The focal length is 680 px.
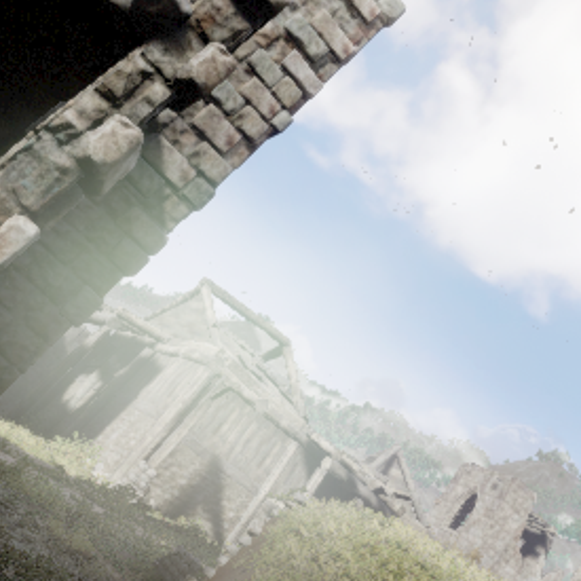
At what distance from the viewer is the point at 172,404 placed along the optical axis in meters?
24.3

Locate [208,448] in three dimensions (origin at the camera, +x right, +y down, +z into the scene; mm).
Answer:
(-2661, 5520, 25061)

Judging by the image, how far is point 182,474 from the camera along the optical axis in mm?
24624

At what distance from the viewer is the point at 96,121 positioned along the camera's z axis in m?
4.67

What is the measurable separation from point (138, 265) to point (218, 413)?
16.5 meters

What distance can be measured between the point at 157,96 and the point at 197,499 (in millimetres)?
22015

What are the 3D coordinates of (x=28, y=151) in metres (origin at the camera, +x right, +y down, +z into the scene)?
(-1.60, -0.90, 4.58)

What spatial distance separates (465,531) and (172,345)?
2189cm

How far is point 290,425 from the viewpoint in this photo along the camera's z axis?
2690 cm

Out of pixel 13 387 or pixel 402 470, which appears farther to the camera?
pixel 13 387

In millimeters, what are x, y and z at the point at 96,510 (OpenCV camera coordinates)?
(-4495, 5263, 17788)

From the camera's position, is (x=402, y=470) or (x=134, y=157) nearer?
(x=134, y=157)

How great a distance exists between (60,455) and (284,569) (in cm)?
1248

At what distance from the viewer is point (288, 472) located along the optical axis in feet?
88.9

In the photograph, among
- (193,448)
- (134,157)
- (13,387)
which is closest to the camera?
(134,157)

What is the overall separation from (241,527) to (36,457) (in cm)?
908

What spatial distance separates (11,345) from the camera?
29.7 feet

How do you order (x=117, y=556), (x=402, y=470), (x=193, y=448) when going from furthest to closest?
(x=402, y=470) → (x=193, y=448) → (x=117, y=556)

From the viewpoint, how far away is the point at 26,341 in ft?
29.9

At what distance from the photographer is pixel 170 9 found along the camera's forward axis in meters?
4.73

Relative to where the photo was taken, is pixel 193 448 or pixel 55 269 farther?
pixel 193 448

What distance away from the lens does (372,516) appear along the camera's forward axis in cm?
1209

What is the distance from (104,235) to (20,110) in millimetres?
1818
